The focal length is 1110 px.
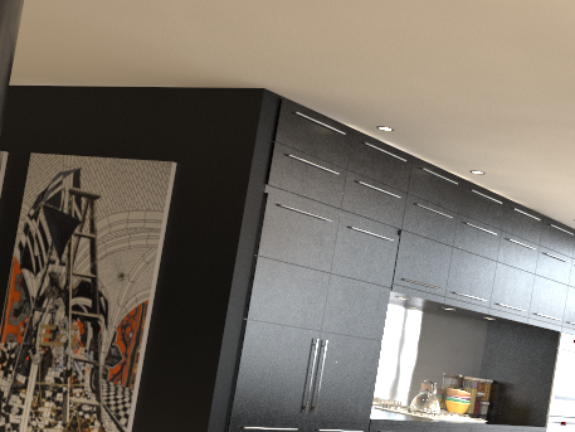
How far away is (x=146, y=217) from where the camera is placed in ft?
20.2

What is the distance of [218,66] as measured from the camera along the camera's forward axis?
219 inches

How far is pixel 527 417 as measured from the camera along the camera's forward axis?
9.34 metres

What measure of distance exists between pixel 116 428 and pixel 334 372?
1345 millimetres

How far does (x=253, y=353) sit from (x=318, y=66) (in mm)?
1636

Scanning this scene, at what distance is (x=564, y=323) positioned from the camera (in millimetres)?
9345

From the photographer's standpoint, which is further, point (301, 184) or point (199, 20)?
point (301, 184)

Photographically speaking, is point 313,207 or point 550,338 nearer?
point 313,207

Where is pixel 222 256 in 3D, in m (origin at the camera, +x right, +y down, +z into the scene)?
(-0.34, 0.21, 5.84)

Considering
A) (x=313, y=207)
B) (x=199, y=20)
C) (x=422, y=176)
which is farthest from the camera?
(x=422, y=176)

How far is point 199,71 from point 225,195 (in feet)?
2.17

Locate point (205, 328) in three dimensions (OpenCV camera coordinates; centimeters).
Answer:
(-43, 59, 582)

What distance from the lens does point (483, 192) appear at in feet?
26.1

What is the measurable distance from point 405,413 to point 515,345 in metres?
1.97

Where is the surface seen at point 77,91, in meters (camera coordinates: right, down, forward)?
(-1.25, -0.74, 6.71)

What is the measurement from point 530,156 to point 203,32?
2.44m

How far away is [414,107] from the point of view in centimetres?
574

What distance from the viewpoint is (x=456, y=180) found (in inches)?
299

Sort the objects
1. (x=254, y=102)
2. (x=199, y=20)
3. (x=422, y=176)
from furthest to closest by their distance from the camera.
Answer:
(x=422, y=176)
(x=254, y=102)
(x=199, y=20)

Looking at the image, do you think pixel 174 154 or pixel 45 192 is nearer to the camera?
pixel 174 154

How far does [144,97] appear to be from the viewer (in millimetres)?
6375

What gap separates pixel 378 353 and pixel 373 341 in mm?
104

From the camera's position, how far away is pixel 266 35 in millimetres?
4825
